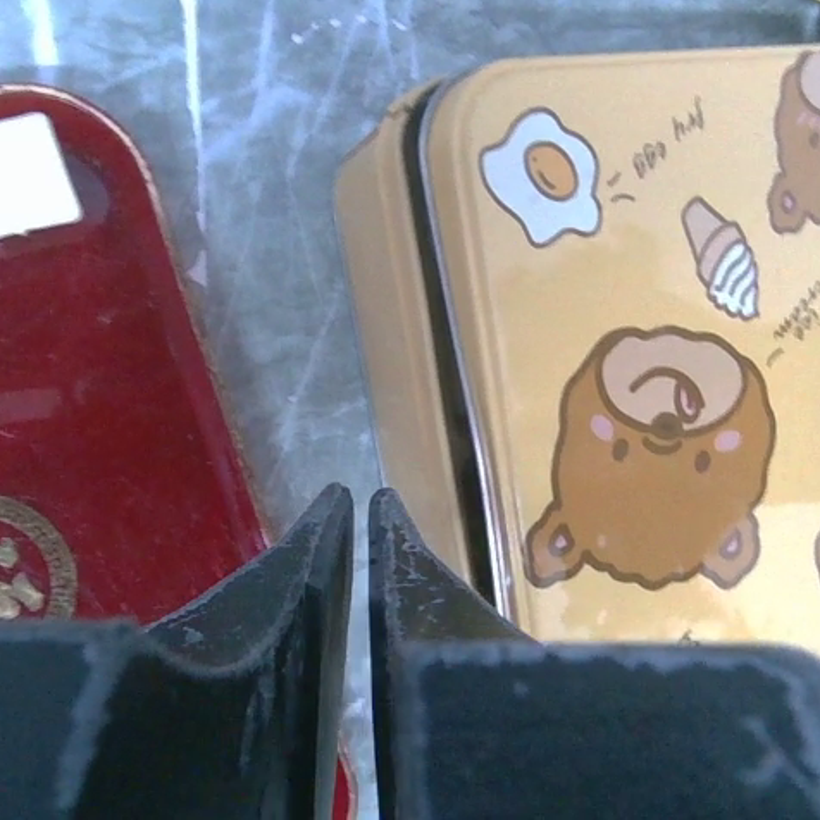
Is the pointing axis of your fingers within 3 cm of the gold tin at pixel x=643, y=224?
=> No.
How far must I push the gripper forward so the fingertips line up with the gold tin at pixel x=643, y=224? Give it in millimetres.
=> 72 mm.
